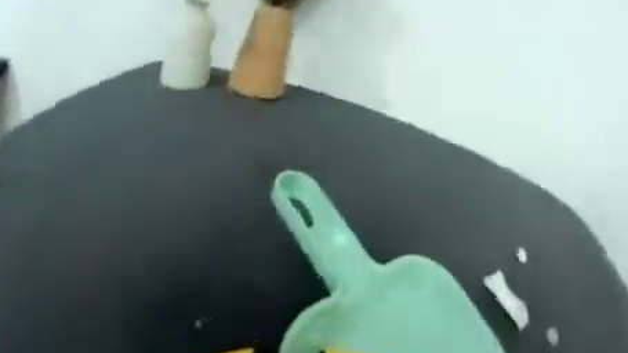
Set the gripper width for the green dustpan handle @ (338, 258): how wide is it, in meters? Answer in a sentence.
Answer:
The true width of the green dustpan handle @ (338, 258) is 0.030 m.
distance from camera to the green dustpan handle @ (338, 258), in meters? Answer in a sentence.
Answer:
The green dustpan handle @ (338, 258) is at a depth of 0.150 m.
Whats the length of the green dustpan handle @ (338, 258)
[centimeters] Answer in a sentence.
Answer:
Based on the photo, the length of the green dustpan handle @ (338, 258) is estimated at 7.7 cm.
